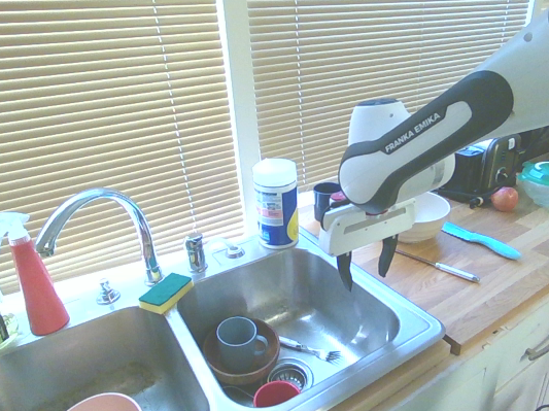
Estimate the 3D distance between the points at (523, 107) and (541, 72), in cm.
3.4
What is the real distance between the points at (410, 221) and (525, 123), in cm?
37.4
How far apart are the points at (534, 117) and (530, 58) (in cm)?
5.8
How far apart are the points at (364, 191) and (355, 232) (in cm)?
18.3
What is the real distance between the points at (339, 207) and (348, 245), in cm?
7.2
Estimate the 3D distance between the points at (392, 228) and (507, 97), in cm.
38.4
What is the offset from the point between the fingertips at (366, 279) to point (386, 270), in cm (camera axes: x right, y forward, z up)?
4.1, 0.4, 1.7
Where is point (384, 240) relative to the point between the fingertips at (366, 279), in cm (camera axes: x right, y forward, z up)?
3.2, -1.5, 7.8
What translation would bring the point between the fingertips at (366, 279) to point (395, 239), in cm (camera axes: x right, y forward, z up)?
5.2, -1.7, 8.0
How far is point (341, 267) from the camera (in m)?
0.750
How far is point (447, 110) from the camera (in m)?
0.434
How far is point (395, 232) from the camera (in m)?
0.754
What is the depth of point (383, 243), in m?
0.779
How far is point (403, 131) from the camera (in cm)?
47.9
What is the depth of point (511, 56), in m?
0.401
